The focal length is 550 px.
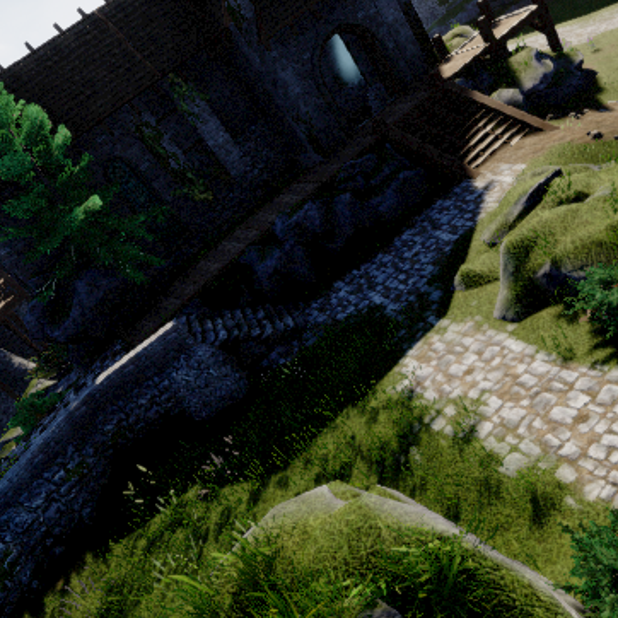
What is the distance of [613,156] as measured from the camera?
49.2 ft

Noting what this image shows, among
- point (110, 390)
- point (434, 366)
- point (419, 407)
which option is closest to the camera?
point (419, 407)

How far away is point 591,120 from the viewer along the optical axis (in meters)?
17.7

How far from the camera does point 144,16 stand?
22.4 meters

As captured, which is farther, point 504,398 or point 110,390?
point 110,390

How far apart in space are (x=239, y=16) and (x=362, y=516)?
1929 centimetres

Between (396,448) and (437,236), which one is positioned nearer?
(396,448)

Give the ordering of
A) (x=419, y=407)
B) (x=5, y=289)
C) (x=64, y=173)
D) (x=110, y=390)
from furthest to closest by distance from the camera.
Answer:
1. (x=5, y=289)
2. (x=64, y=173)
3. (x=110, y=390)
4. (x=419, y=407)

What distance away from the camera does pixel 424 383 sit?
10922 mm

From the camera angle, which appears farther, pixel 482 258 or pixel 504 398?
pixel 482 258

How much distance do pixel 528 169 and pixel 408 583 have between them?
1382 centimetres

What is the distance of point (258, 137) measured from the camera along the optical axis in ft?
78.8

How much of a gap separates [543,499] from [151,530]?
29.5ft

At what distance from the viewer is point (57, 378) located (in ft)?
94.9

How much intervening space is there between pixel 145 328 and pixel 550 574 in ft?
49.4

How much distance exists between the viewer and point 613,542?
5.04 m

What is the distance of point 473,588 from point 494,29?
962 inches

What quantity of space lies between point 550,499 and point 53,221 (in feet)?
59.5

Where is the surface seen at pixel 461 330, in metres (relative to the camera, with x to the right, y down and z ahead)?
(3.36, 0.46, 11.54)

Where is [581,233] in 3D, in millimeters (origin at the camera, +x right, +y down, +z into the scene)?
(5395, -1496, 10258)

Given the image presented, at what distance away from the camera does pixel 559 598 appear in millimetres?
4936

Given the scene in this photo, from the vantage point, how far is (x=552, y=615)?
476 cm

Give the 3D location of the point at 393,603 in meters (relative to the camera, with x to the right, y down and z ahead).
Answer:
(0.84, 2.85, 5.19)
